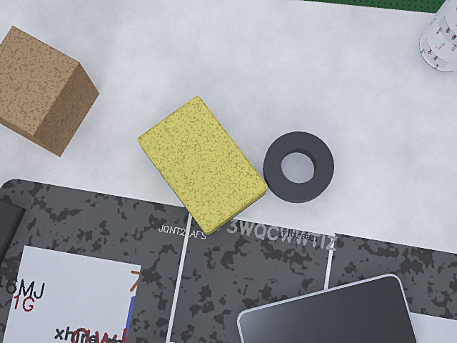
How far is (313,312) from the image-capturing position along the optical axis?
587 millimetres

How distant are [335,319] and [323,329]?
0.045 feet

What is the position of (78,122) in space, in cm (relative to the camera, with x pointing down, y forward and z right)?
(-4.5, 61.8, -13.9)

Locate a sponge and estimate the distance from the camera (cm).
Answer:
(203, 165), 58.3 cm

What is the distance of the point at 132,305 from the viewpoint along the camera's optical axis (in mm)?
596

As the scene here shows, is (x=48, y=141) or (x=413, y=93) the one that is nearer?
(x=48, y=141)

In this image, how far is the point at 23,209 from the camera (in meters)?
0.603

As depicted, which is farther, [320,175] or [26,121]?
[320,175]

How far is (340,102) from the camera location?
0.630 metres

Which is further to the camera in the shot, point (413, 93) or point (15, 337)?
point (413, 93)

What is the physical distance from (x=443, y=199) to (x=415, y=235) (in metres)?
0.044

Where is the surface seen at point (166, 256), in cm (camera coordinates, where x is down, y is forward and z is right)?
(7.7, 60.4, -5.7)

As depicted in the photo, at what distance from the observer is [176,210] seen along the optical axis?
61.1cm

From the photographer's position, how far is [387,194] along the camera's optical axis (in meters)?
0.615

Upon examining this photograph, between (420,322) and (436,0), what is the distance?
917 millimetres

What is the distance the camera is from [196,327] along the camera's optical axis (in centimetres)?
59.3

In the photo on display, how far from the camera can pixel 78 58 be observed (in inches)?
25.10

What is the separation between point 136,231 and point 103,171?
64 millimetres
